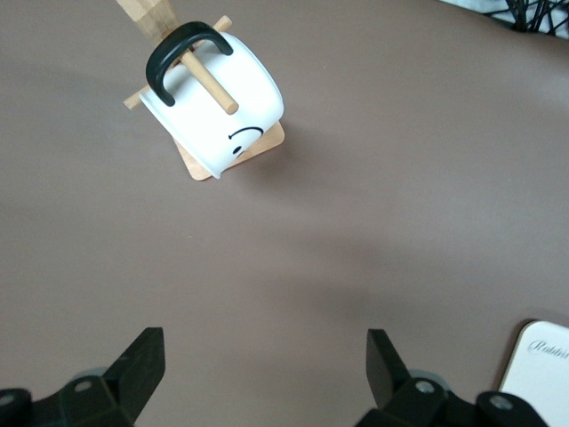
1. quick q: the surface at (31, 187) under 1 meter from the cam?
yep
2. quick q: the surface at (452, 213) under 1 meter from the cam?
yep
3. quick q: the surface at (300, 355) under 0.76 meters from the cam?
yep
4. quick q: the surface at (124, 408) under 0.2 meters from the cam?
yep
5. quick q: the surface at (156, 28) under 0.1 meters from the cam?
nope
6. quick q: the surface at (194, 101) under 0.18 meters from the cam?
nope
